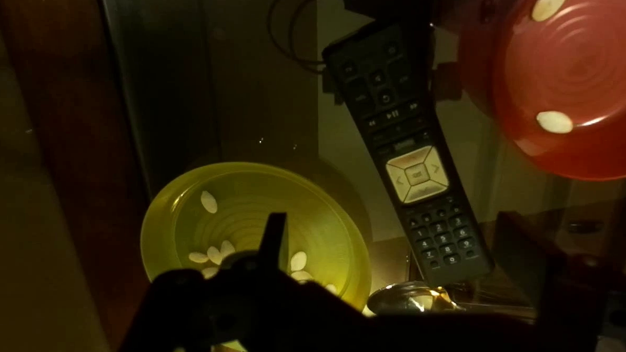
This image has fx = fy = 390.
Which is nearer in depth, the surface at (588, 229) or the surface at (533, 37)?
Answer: the surface at (533, 37)
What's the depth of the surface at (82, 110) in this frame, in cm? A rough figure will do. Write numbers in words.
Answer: twenty-nine centimetres
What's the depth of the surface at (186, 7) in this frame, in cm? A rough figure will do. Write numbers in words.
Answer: twenty-six centimetres
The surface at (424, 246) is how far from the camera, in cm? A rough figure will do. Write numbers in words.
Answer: twenty-seven centimetres
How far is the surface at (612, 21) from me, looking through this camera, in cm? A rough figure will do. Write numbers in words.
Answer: twenty-one centimetres
